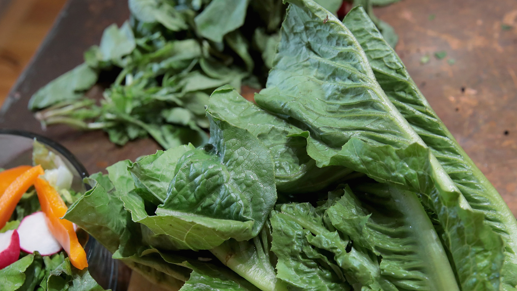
The distance between the camera and point 218,65 comes out to 399 millimeters.
The distance between the camera and point 401,264 comes out to 218 millimeters.
Of the two, the dark green herb leaf at 64,87 and the orange bell pepper strip at 60,223, the one nearest the camera is the orange bell pepper strip.
The lettuce rib at 453,167 sits 239 millimeters from the camera.
